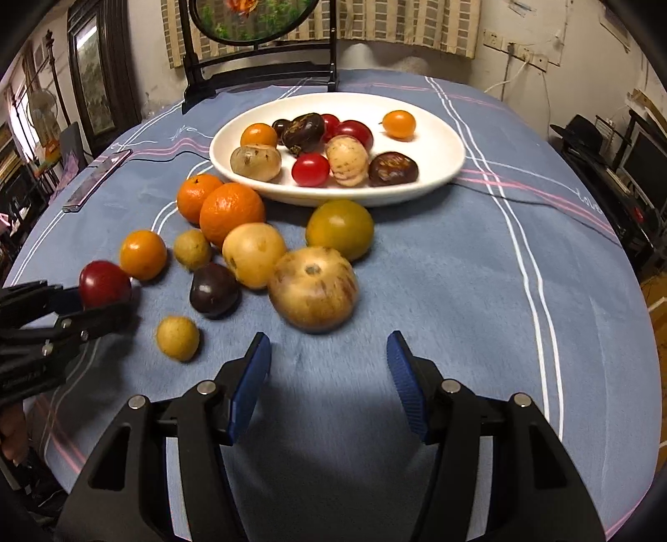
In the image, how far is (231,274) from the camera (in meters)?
0.14

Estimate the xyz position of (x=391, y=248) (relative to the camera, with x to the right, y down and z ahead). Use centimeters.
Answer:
(4.0, -1.6, 16.5)

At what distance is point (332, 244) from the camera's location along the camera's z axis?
0.14 m

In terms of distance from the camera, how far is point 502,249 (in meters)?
0.16

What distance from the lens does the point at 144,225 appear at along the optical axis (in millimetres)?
195

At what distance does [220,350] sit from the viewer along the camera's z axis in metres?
0.13

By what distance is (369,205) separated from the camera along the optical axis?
0.17 meters

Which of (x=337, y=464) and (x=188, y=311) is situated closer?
(x=337, y=464)

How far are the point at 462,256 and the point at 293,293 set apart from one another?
118 mm

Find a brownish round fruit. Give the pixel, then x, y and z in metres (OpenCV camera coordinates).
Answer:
(313, 287), at (-0.008, 0.007, 0.117)

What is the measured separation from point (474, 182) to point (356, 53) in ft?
3.42

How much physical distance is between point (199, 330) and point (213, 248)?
6.3 cm

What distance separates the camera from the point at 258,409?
0.11 m

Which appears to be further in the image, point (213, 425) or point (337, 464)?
point (337, 464)

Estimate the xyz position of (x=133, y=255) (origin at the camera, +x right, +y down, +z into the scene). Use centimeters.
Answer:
(-13.4, -1.1, 13.7)

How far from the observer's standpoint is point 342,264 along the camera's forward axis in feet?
0.42

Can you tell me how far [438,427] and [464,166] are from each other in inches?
10.03

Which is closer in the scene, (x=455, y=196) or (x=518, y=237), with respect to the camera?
(x=518, y=237)
